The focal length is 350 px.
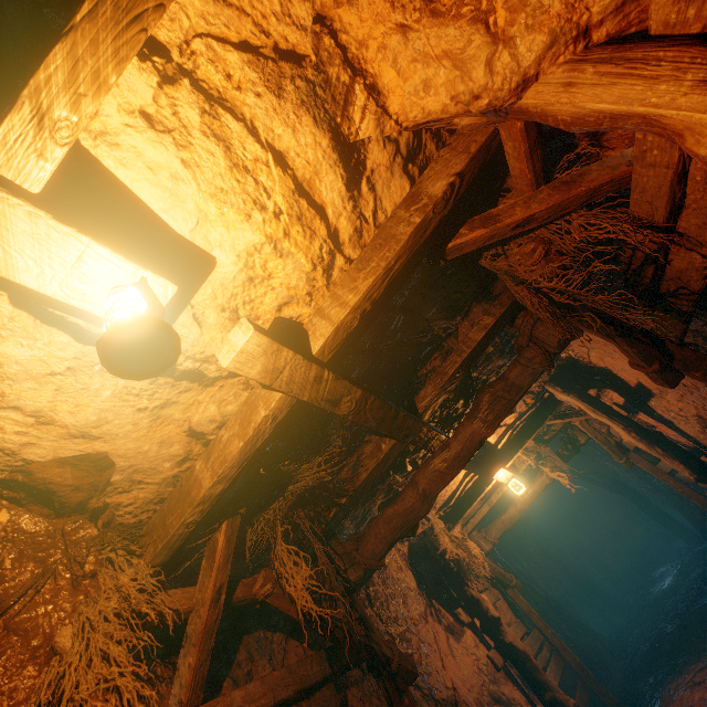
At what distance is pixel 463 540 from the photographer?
6.91 meters

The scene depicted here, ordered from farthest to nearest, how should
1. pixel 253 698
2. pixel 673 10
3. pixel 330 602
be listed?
1. pixel 330 602
2. pixel 253 698
3. pixel 673 10

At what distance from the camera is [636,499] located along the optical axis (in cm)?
1436

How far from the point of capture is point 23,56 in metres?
1.36

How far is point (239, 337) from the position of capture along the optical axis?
1966mm

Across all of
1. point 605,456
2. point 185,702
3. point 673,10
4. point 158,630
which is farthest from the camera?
point 605,456

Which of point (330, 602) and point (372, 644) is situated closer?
point (372, 644)

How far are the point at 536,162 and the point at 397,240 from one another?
1.04 metres

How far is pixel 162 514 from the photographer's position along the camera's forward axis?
2629mm

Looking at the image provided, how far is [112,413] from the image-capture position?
217cm

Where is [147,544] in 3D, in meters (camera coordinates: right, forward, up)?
(-1.52, 2.60, -1.40)

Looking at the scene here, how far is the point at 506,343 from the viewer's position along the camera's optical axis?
5.18 meters

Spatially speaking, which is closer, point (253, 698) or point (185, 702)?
point (185, 702)

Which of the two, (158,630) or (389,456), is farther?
(389,456)

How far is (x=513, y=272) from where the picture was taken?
315 centimetres

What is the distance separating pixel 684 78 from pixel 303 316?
7.22ft

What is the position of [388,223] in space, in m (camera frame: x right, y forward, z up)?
(0.24, 2.47, 0.91)

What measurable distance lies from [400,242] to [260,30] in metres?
1.30

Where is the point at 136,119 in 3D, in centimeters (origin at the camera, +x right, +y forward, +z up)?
(-99, 161, 106)

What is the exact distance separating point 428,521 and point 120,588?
19.6 ft

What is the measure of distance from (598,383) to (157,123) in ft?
25.1

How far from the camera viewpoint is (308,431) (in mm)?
3311

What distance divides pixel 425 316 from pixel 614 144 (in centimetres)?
196
